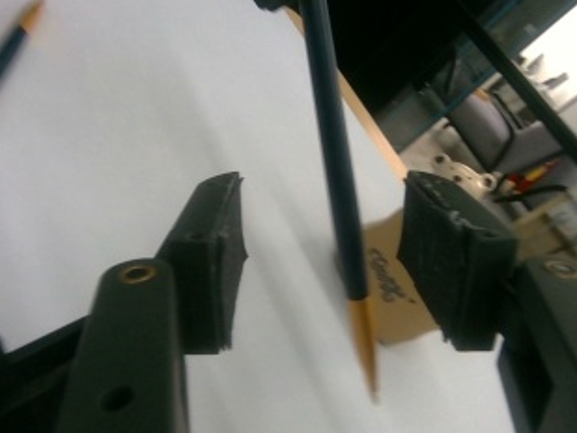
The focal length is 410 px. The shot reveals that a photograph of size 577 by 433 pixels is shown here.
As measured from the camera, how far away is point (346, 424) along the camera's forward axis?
0.197 m

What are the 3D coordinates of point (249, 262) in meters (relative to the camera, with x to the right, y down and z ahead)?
(-0.021, 0.025, 0.220)

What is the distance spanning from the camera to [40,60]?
0.208 metres

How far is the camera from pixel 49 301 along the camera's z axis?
0.146 meters

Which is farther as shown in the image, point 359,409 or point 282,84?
point 282,84

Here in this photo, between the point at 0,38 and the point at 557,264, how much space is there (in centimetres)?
24.8

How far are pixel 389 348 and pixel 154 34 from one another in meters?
0.266

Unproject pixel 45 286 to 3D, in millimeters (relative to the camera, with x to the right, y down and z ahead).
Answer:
(-88, 25, 148)

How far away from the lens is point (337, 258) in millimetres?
272

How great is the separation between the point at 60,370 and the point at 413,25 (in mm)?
1410

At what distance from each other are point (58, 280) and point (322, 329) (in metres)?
0.133

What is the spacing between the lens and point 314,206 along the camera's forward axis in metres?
0.293

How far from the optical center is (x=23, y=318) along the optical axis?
0.138 meters

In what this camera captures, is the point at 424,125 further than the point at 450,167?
Yes

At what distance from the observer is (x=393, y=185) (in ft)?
1.327

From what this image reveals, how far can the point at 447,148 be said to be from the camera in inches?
138.39

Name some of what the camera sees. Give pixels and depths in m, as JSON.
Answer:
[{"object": "dark blue pencil", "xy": [338, 181], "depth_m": 0.107}]

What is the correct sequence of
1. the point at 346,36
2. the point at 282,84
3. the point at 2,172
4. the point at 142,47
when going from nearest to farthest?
the point at 2,172, the point at 142,47, the point at 282,84, the point at 346,36
